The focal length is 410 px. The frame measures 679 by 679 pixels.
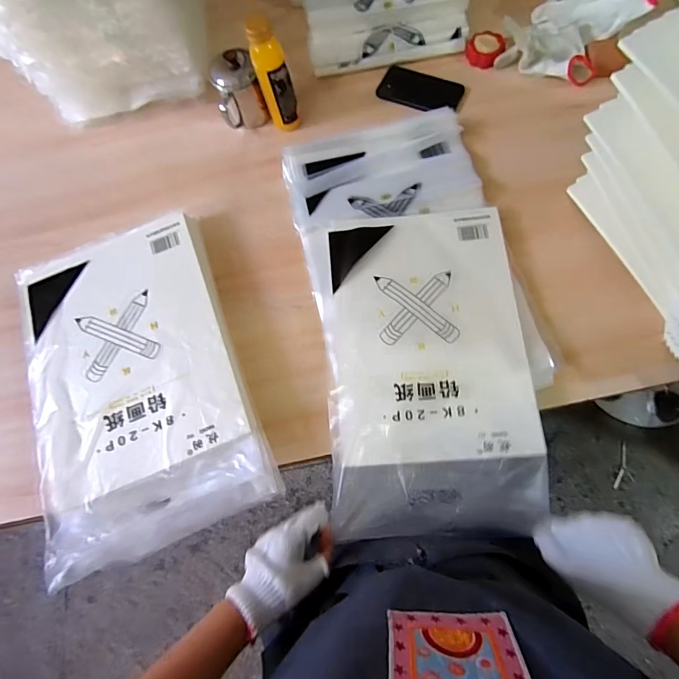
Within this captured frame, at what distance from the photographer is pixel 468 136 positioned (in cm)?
68.4

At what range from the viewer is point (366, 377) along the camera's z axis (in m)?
0.550

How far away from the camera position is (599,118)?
1.609 feet

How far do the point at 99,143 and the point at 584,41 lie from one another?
2.914 ft

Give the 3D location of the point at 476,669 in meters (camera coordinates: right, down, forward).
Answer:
(0.080, 0.192, 0.236)

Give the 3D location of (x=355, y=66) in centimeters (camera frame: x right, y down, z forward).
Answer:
(3.0, -50.3, 74.5)

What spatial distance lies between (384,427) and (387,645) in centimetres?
28.1

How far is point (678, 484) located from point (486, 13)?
4.316 feet

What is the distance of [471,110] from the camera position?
0.702 metres

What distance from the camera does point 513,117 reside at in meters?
0.683

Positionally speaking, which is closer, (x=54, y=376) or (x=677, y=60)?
(x=677, y=60)

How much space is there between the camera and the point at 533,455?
0.491 m

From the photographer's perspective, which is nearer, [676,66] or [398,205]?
[676,66]

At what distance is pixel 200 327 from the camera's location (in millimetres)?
590

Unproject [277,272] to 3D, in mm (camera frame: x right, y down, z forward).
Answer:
(-96, -105, 648)

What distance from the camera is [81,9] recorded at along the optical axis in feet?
2.151

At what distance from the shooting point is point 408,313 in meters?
0.564

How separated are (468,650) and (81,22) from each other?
3.121ft

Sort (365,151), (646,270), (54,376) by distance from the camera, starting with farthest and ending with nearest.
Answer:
(365,151)
(54,376)
(646,270)

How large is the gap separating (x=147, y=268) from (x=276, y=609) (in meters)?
0.488

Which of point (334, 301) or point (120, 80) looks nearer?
point (334, 301)

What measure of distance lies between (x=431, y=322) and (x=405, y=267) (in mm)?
93

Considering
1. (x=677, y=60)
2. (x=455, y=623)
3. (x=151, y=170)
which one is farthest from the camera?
(x=151, y=170)
